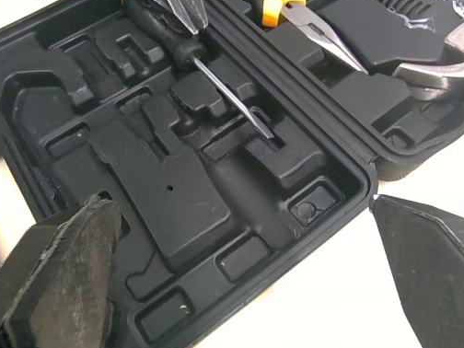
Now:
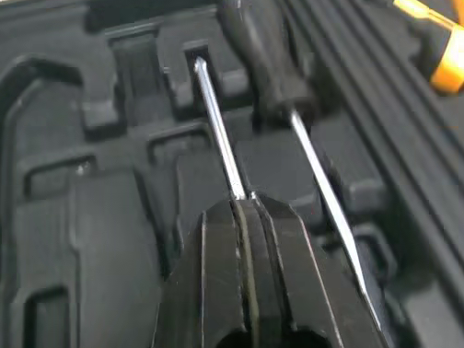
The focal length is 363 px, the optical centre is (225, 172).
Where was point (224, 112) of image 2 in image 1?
[155, 75]
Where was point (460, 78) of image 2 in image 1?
[275, 18]
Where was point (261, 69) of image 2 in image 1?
[168, 42]
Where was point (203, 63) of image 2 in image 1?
[131, 47]
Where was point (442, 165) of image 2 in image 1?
[275, 64]
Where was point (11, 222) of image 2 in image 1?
[56, 170]
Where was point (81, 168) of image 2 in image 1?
[78, 132]
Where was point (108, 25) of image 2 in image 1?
[52, 41]
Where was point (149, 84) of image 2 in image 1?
[101, 70]
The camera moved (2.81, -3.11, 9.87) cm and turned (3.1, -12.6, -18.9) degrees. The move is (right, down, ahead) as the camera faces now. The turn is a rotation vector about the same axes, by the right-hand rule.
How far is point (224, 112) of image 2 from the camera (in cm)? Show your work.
Match in image 1: (155, 75)
Lens distortion: small
With the camera's turn undone = (155, 75) rotated by (-3.1, 12.6, 18.9) degrees = (266, 92)
Shift in x = 266 - 224 = 42 px
Pixels from centre = 266 - 225 = 41 px
Depth = (focal length × move right - pixels from centre × move ahead) / shift = (363 × 2.81 - 41 × 9.87) / 42 = (1020.03 - 404.67) / 42 = 615.36 / 42 = 14.7 cm
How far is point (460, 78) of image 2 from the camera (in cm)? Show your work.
Match in image 1: (275, 18)
Lens distortion: small
With the camera's turn undone = (275, 18) rotated by (-3.1, 12.6, 18.9) degrees = (405, 69)
Shift in x = 405 - 460 = -55 px
Pixels from centre = 405 - 225 = 180 px
Depth = (focal length × move right - pixels from centre × move ahead) / shift = (363 × 2.81 - 180 × 9.87) / (-55) = (1020.03 - 1776.6) / (-55) = -756.57 / (-55) = 13.8 cm
